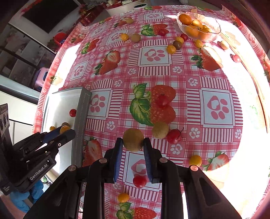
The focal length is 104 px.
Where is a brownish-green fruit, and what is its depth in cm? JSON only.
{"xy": [133, 139], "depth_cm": 11.2}
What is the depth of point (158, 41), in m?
0.21
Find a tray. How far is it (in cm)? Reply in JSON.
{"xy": [81, 116], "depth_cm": 21.4}
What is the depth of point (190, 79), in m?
0.17
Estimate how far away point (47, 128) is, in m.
0.28
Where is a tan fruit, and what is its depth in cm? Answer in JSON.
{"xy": [160, 130], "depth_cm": 15.1}
